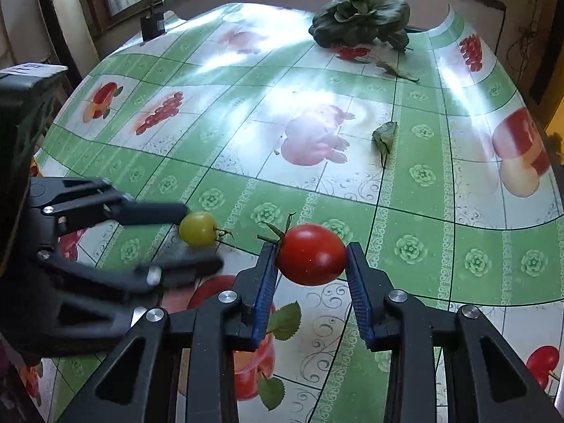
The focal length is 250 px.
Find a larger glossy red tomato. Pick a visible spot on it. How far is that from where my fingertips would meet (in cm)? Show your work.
Where the fingertips would meet: at (308, 255), depth ≈ 12.9 cm
Larger glossy red tomato: at (311, 254), depth ≈ 10.2 cm
Forward = object depth - fingertip depth = 10.2 - 12.9 = -2.7 cm
Right of the fingertips ≈ 0.1 cm
Down from the fingertips ≈ -0.8 cm
Distance = sqrt(forward^2 + right^2 + down^2) = sqrt((-2.7)^2 + 0.1^2 + (-0.8)^2) = 2.8 cm
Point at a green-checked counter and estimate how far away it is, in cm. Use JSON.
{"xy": [417, 183], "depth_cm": 18.1}
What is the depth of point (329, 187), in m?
0.18
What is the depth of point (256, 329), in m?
0.07
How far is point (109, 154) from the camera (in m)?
0.24
